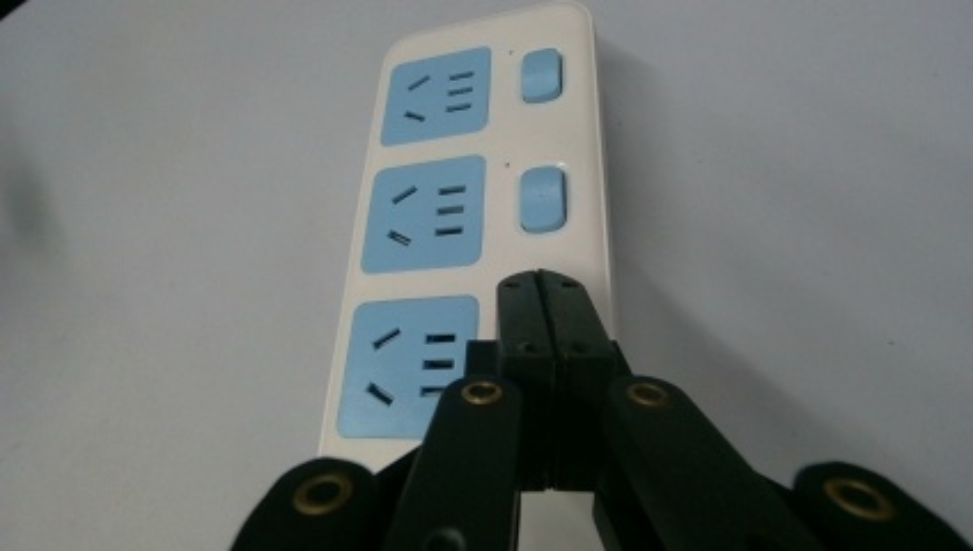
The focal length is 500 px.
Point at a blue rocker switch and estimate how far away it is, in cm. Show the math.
Location: (542, 198)
Opposite edges: (519, 199), (565, 199)
Size in the image = 565 − 519 = 46 px
True size ≈ 1.2 cm
Distance = focal length × true size ÷ size in the image = 500 × 1.2 ÷ 46 = 13.0 cm
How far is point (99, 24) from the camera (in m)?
0.304
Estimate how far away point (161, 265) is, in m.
0.203
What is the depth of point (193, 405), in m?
0.170
